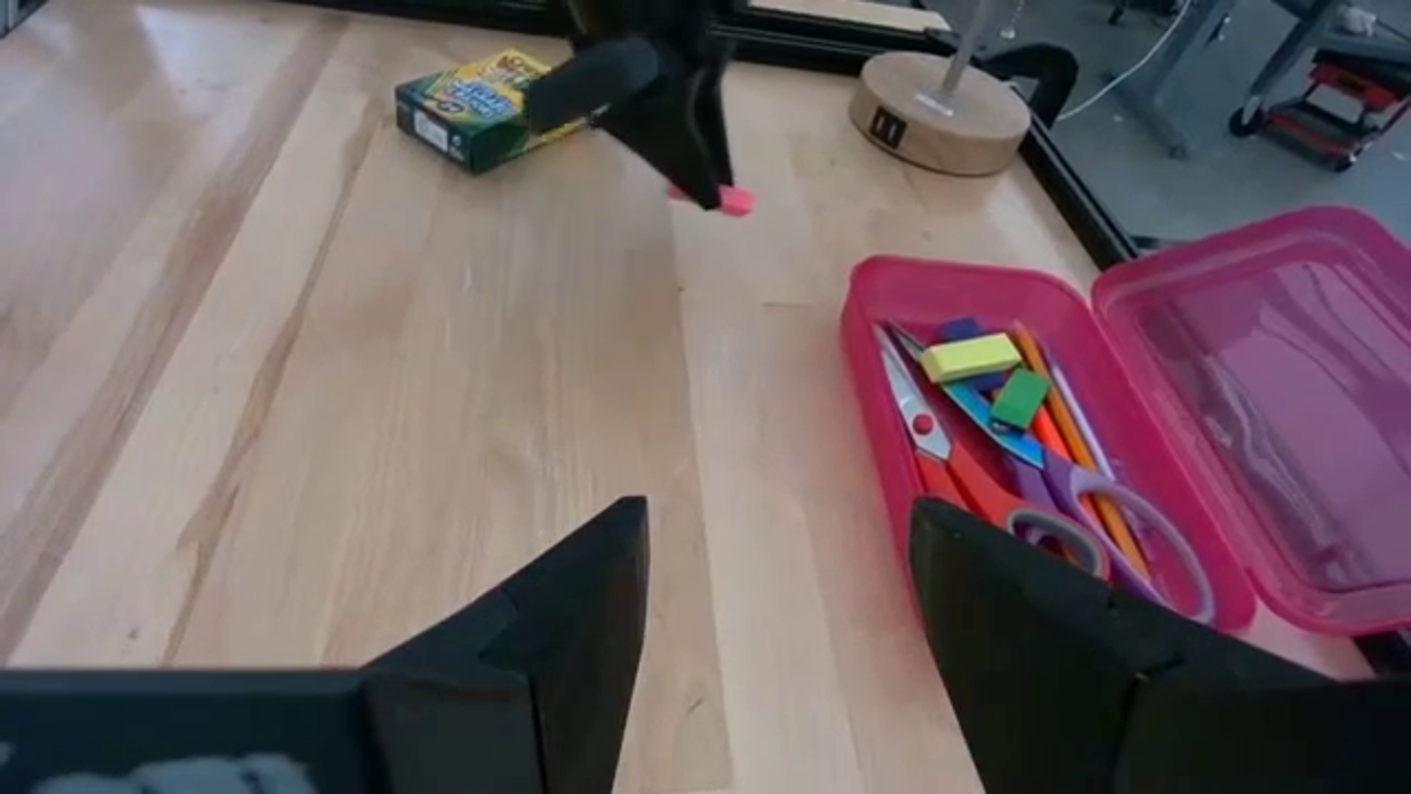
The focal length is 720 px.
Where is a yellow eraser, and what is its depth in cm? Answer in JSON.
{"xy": [986, 353], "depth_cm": 37.8}
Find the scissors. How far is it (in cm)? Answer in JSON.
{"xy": [957, 481], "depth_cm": 33.0}
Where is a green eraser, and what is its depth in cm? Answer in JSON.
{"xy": [1026, 387], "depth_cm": 37.0}
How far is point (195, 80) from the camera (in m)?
0.455
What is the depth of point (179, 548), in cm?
26.1
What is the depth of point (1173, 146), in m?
2.693
